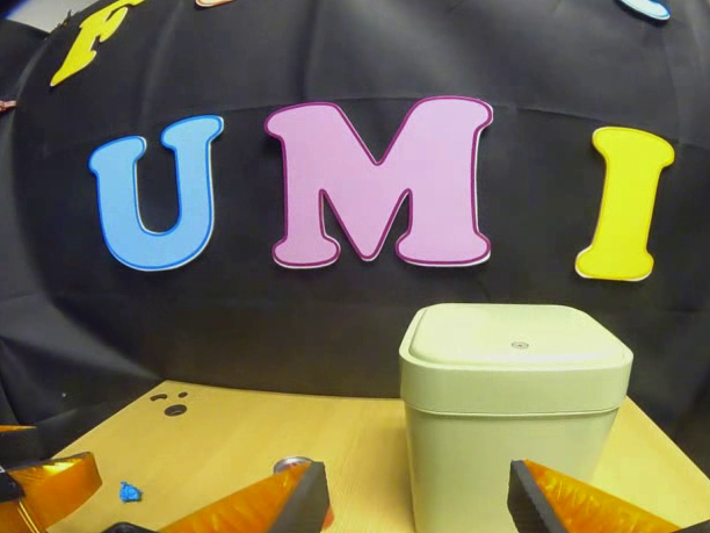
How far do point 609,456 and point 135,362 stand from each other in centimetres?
104.5

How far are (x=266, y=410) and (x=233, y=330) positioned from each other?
0.642 ft

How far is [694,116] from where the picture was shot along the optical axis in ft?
1.320

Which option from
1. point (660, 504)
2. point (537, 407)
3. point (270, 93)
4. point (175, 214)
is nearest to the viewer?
point (537, 407)

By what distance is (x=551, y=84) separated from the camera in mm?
461

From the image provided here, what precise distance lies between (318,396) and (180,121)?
0.667 meters

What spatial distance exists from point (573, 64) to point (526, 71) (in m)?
0.087

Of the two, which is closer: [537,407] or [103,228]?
[537,407]

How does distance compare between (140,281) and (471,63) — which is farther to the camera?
(140,281)

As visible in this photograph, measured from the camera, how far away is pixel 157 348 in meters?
0.759

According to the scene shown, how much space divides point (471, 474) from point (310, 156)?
52.1 cm

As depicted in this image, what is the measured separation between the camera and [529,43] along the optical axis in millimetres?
447

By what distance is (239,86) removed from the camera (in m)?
0.538

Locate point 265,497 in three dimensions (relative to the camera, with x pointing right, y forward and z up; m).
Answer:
(-0.035, 0.102, -0.086)

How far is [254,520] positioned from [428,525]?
1.048 ft

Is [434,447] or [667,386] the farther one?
[667,386]

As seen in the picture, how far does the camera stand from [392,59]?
498 millimetres

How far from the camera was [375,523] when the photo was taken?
36.7 centimetres

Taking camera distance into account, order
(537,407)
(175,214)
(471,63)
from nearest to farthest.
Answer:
(537,407), (471,63), (175,214)

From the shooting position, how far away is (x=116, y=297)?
70.4 cm

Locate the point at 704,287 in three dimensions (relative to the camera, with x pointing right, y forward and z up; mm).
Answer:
(660, 483, -18)

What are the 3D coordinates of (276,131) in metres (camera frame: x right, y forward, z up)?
(-0.130, 0.553, 0.243)

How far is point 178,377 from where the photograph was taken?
81.4 centimetres
